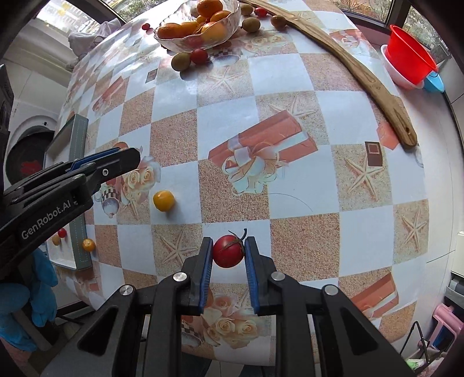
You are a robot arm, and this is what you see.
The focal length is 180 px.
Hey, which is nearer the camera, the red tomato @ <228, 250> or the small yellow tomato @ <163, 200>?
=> the red tomato
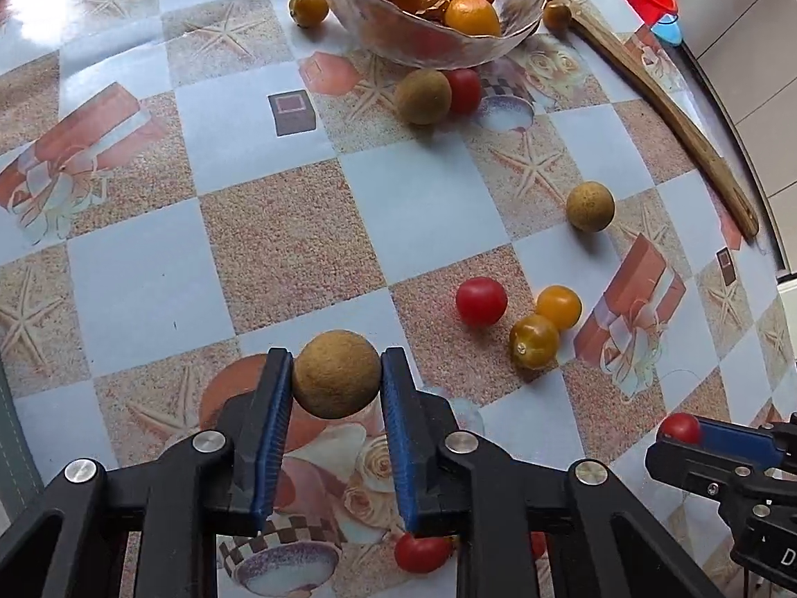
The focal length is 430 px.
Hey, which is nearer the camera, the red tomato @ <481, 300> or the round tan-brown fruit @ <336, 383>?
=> the round tan-brown fruit
